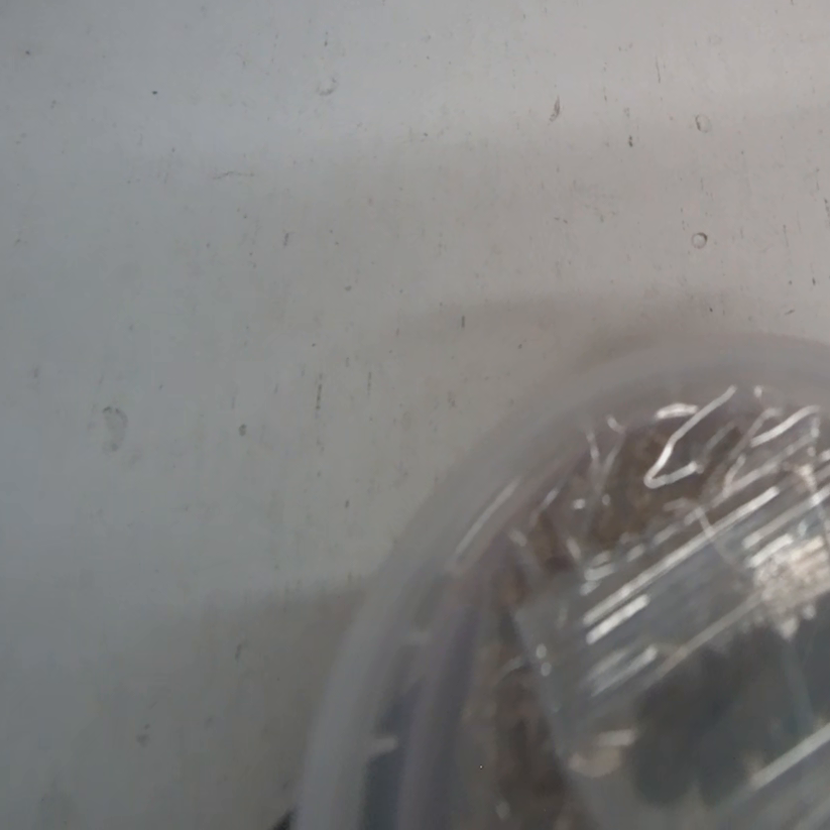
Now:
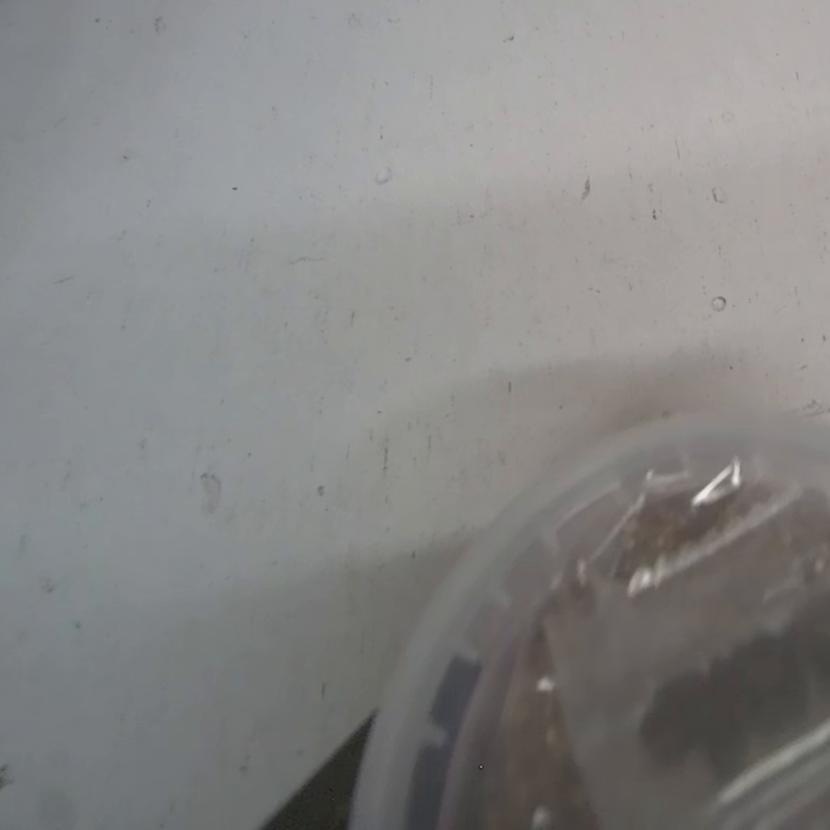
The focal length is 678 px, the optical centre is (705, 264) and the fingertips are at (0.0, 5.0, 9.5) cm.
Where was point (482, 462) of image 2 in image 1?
[429, 403]
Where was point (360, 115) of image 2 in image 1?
[302, 19]
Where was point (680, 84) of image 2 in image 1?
[663, 2]
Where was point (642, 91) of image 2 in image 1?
[621, 8]
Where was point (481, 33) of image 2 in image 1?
out of view
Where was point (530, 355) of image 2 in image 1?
[487, 288]
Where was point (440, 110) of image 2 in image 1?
[393, 18]
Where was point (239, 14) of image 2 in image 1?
out of view
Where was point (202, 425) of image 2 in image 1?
[106, 353]
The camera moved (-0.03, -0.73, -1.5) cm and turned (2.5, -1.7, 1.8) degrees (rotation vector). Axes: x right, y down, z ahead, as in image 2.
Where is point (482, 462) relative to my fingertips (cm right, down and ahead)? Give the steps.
Match in image 1: (429, 403)
Lens distortion: small
Corrected for the turn = (429, 403) rotated by (-2.5, 1.7, -1.8) degrees = (454, 441)
Parallax in x = 454 - 482 = -28 px
Pixels from centre = 454 - 705 = -251 px
Depth = (focal length * move right - pixels from centre * move ahead) / parallax = (678 * (-0.03) - (-251) * (-1.5)) / (-28) = (-20.34 - 376.5) / (-28) = -396.84 / (-28) = 14.2 cm
Right of the camera ~ -4.7 cm
Down from the camera ~ 3.9 cm
From the fingertips = (right, down, depth) - fingertips = (-4.7, 3.9, 14.2) - (0.0, 5.0, 9.5) = (-4.7, -1.1, 4.7) cm
If I closed now, would that point be between the fingertips? no
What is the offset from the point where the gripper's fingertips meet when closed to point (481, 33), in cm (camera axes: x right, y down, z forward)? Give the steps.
Match in image 1: out of view, so can't triangulate
Depth by eye ~ 20.2 cm
Right of the camera ~ -6.7 cm
Down from the camera ~ -6.5 cm
From the fingertips = (right, down, depth) - fingertips = (-6.7, -6.5, 20.2) - (0.0, 5.0, 9.5) = (-6.7, -11.5, 10.7) cm
If I closed now, would that point be between the fingertips? no
